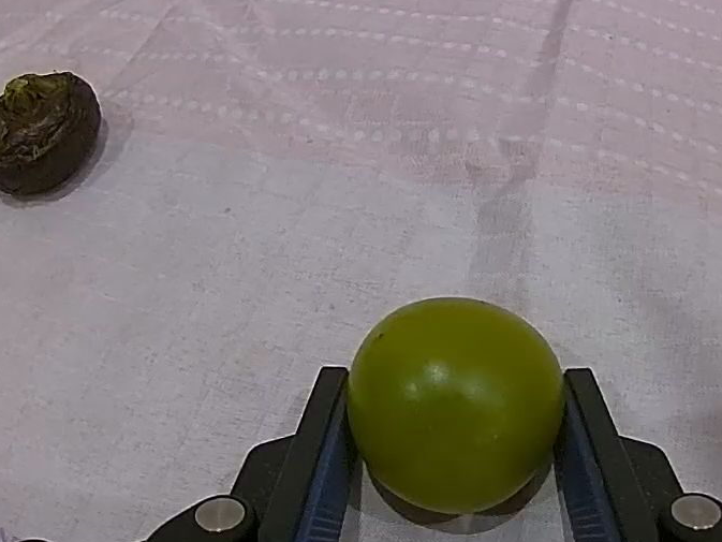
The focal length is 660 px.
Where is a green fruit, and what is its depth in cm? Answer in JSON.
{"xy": [453, 420], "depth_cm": 9.7}
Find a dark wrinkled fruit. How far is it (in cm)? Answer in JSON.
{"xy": [40, 135], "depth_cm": 15.1}
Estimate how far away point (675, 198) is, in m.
0.16
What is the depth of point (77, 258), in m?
0.15
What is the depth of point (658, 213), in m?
0.16
